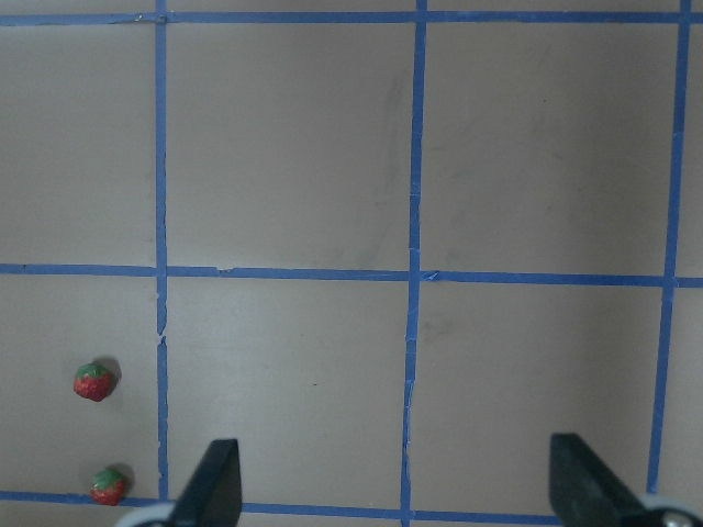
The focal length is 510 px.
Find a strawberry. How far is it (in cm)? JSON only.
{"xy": [93, 383], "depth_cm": 47.7}
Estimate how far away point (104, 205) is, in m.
0.489
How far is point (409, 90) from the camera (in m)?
0.467
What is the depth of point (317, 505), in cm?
50.5
